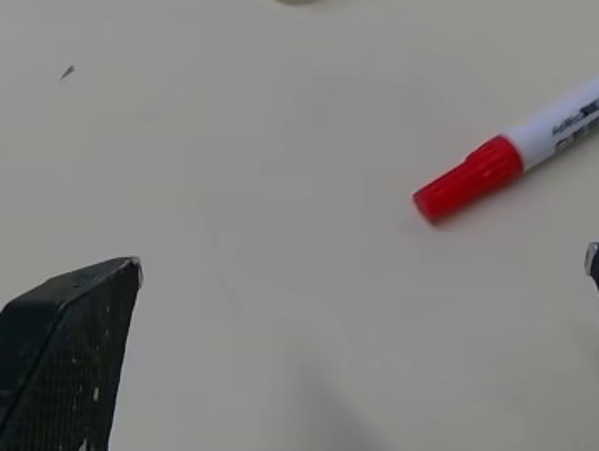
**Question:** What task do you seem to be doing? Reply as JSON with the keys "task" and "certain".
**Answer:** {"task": "reaching for the marker on the pale surface, perhaps to pick it up", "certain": false}

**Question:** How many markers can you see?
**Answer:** There is one marker in view.

**Question:** I'd like the distance from the camera to the red marker at (591, 104). [cm] Format: JSON
**Answer:** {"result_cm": 20}

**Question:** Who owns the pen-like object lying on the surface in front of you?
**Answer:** I can't tell who owns it from this photo.

